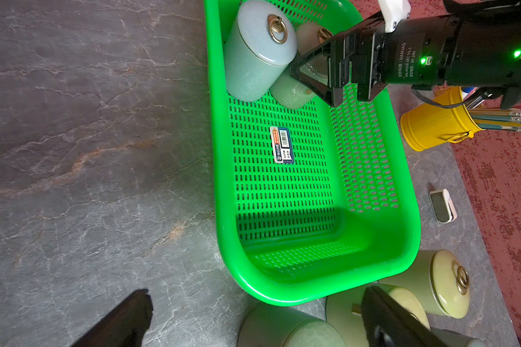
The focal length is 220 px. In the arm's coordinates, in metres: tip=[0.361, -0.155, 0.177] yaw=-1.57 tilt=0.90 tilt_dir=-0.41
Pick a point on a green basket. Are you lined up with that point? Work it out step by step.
Green basket: at (216, 149)
Spot straight below the gripper: (186, 273)
Error right in the picture: about -0.003 m
Error up in the picture: about 0.093 m
Picture right, in the arm's axes = (cos(yaw), sin(yaw)) = (cos(-1.57), sin(-1.57)) = (0.001, -1.000)
Picture up, in the arm's axes = (-sin(yaw), cos(yaw)) = (1.000, 0.001)
Move = error right * picture right + error up * picture up = -0.003 * (0.001, -1.000) + 0.093 * (1.000, 0.001) = (0.093, 0.003) m
Goal = tip + move = (0.361, -0.155) + (0.093, 0.003) = (0.454, -0.152) m
Length of the move = sqrt(0.093^2 + 0.003^2) = 0.093 m
Lined up (within 0.02 m)? 0.093 >= 0.02, so no
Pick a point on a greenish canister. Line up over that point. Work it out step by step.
Greenish canister: at (290, 92)
Spot straight below the gripper: (186, 273)
Error right in the picture: about 0.120 m
Error up in the picture: about 0.229 m
Picture right, in the arm's axes = (cos(yaw), sin(yaw)) = (cos(-1.57), sin(-1.57)) = (0.001, -1.000)
Picture up, in the arm's axes = (-sin(yaw), cos(yaw)) = (1.000, 0.001)
Move = error right * picture right + error up * picture up = 0.120 * (0.001, -1.000) + 0.229 * (1.000, 0.001) = (0.229, -0.120) m
Goal = tip + move = (0.361, -0.155) + (0.229, -0.120) = (0.590, -0.275) m
Length of the move = sqrt(0.229^2 + (-0.120)^2) = 0.259 m
Lined up already (within 0.02 m)? 0.259 >= 0.02, so no
